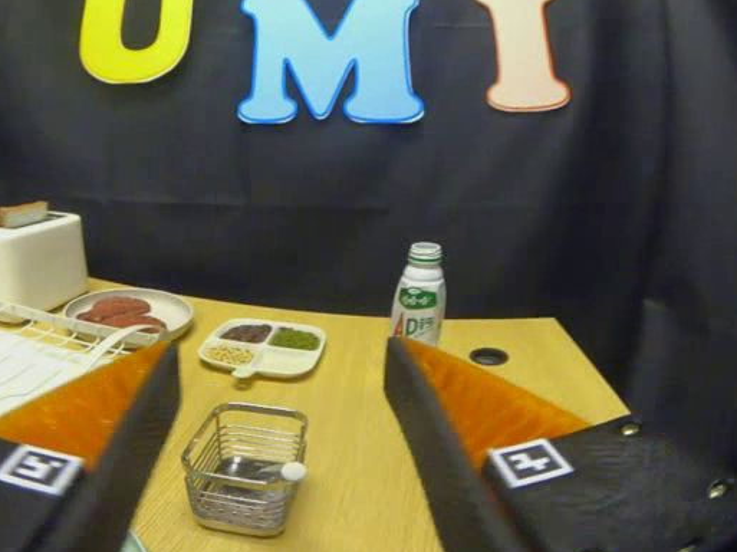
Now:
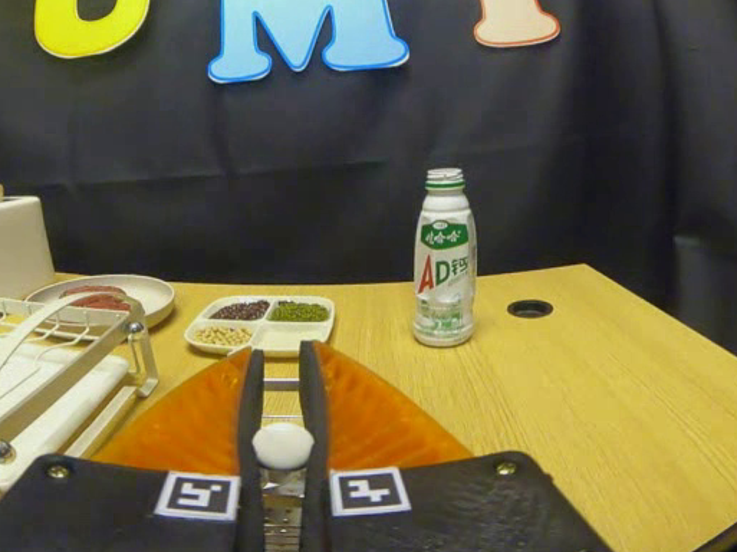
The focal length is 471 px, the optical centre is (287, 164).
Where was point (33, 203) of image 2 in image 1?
[75, 221]
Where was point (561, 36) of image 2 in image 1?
[568, 104]
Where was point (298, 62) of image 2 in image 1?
[320, 111]
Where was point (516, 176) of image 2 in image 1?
[506, 232]
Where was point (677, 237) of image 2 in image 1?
[646, 301]
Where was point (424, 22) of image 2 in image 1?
[442, 80]
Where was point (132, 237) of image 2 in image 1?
[159, 254]
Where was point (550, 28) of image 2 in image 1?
[560, 95]
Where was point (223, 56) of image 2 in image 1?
[253, 98]
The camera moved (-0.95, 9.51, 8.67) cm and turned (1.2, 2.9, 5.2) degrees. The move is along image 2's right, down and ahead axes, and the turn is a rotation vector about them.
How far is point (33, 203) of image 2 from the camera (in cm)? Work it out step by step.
Same point in image 1: (75, 221)
Lens distortion: too large to triangulate
Estimated depth ≈ 62.7 cm
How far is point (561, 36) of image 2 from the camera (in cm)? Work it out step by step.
Same point in image 1: (568, 104)
Lens distortion: too large to triangulate
Estimated depth ≈ 71.0 cm
